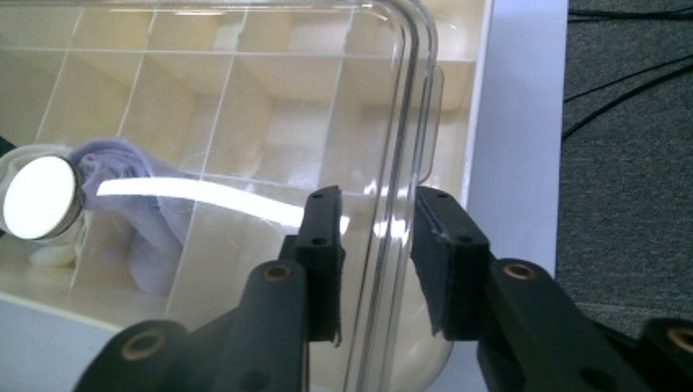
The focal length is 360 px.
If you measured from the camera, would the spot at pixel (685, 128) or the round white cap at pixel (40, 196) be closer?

the round white cap at pixel (40, 196)

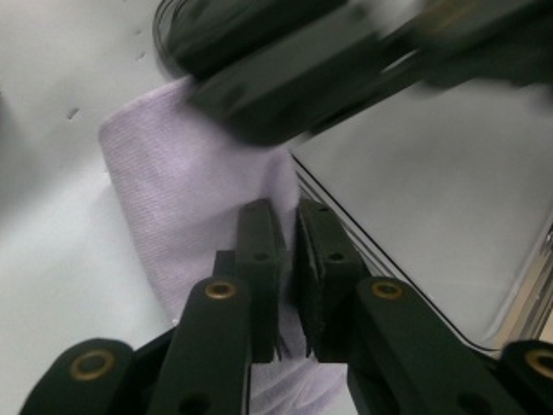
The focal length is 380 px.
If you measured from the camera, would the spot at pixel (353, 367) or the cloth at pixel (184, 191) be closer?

the spot at pixel (353, 367)

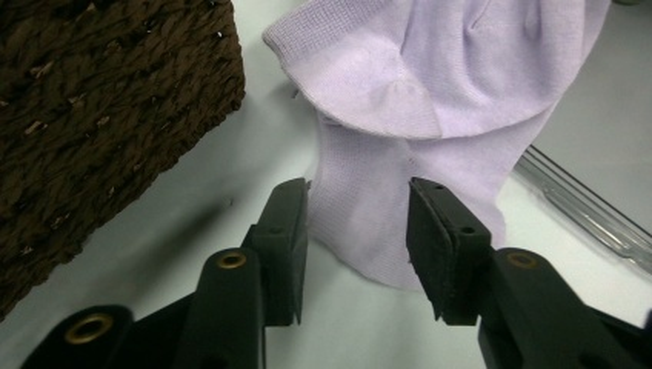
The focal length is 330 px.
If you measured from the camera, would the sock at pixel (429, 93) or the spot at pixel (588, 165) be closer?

the sock at pixel (429, 93)

